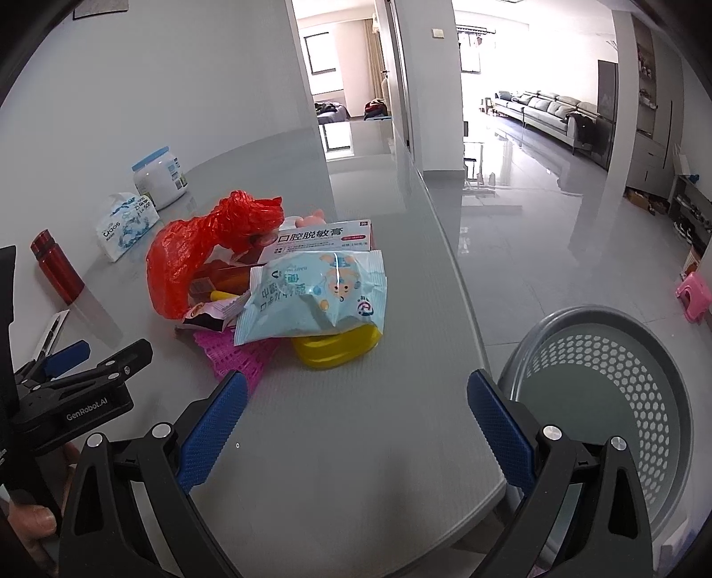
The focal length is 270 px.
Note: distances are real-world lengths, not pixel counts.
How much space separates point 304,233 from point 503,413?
23.1cm

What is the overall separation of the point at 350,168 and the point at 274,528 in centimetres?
54.1

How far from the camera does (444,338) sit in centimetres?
20.0

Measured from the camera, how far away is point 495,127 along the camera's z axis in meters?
3.633

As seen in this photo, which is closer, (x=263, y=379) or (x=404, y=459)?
(x=404, y=459)

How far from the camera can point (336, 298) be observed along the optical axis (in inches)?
6.56

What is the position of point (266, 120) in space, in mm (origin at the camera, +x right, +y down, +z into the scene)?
(-705, -1415, 1683)

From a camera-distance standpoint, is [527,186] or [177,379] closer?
[177,379]

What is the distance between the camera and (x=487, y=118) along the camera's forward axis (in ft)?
14.118

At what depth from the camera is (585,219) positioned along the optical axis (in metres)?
1.528

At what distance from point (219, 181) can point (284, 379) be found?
0.656m

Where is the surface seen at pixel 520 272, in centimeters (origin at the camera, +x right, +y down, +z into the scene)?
(84.9, -16.2, 124.3)

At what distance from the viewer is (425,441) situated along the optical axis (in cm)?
15.0

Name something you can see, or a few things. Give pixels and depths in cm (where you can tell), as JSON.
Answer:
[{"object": "crumpled red plastic bag", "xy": [187, 257], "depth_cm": 18.6}, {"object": "light blue snack packet", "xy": [316, 293], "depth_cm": 16.4}, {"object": "grey perforated bin", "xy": [623, 392]}, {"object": "white toothpaste box", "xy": [324, 239], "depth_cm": 24.6}, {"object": "pink stool", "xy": [694, 296]}, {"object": "pink mesh sleeve", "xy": [236, 356]}]

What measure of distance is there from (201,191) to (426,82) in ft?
6.256

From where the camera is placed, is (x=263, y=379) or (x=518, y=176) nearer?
(x=263, y=379)

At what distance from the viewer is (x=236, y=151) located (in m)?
0.897

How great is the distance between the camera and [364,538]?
112mm
